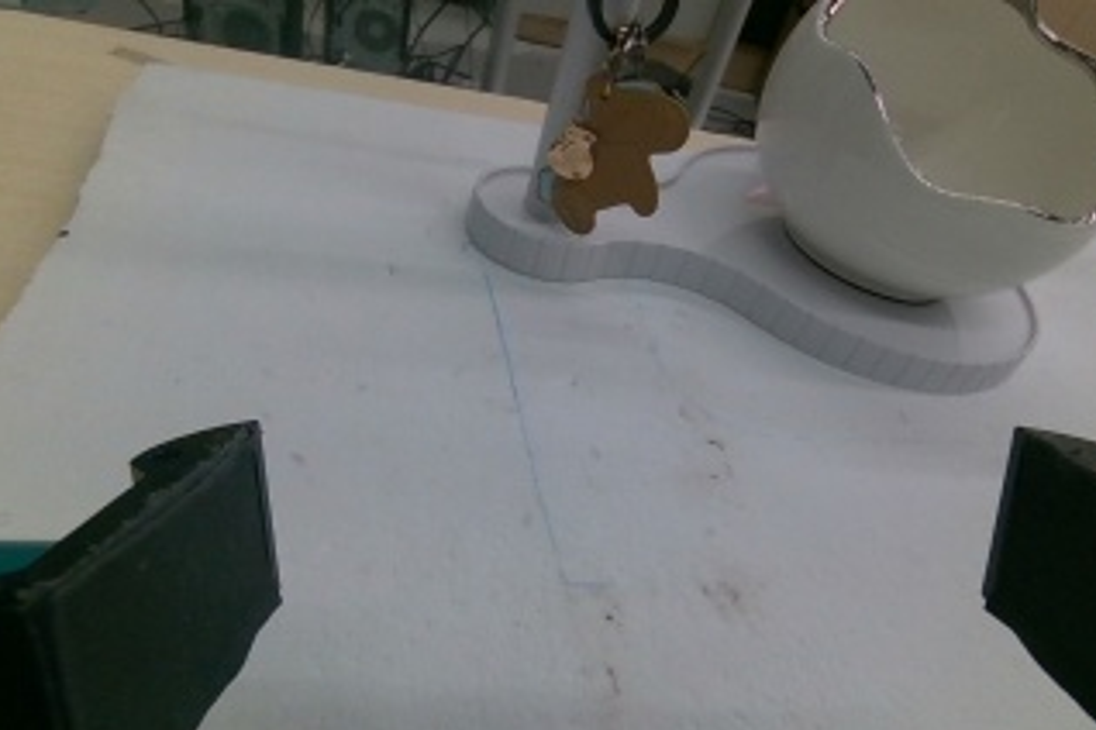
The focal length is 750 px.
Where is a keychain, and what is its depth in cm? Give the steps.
Location: (632, 125)
Opposite edges: (583, 104), (689, 135)
Span in pixels = √((689 - 583)² + (135 - 104)²) = 110 px
Real span ≈ 3.5 cm
Depth = focal length · real span / span in pixels = 750 · 3.5 / 110 = 23.9 cm
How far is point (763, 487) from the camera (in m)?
0.225
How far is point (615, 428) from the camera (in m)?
0.227
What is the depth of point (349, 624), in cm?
16.1
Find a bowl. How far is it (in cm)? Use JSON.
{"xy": [952, 156], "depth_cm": 33.1}
